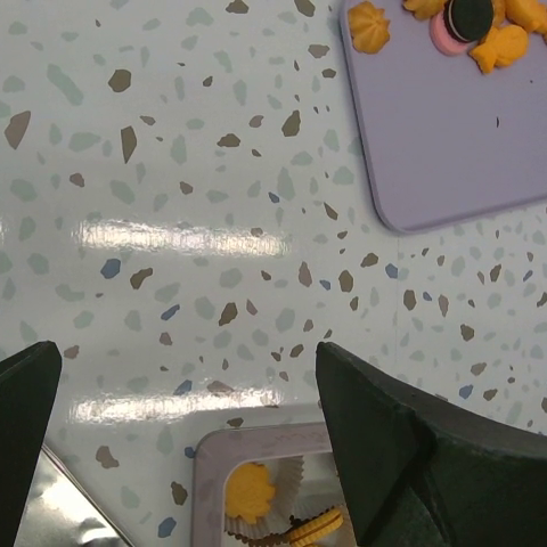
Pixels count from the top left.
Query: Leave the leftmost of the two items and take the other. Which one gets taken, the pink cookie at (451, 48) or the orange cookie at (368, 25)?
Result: the pink cookie
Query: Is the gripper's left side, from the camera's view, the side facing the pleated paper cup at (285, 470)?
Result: no
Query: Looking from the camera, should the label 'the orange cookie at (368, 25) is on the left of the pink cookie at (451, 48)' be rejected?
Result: no
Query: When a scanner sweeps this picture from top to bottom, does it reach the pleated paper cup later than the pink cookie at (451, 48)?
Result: yes
